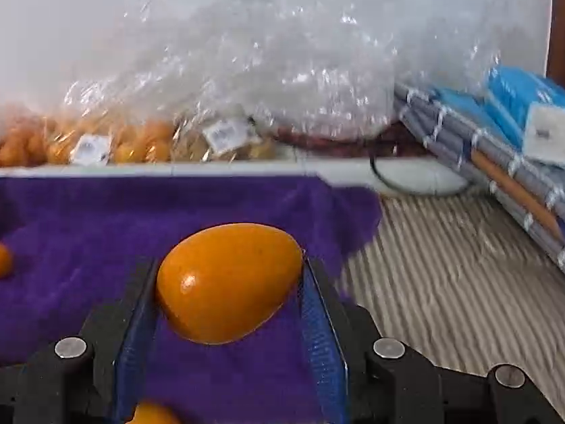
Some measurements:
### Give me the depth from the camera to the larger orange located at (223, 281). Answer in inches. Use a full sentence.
The larger orange located at (223, 281) lies at roughly 4.1 inches from the camera.

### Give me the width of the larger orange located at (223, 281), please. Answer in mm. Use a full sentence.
Side to side, the width of the larger orange located at (223, 281) is about 42 millimeters.

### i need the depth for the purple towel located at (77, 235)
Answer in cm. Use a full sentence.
Relative to the camera, the purple towel located at (77, 235) sits at a depth of 35.9 centimeters.

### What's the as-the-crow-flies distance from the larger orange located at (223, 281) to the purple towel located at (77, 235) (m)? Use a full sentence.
The 3D distance between the larger orange located at (223, 281) and the purple towel located at (77, 235) comes to 0.293 meters.

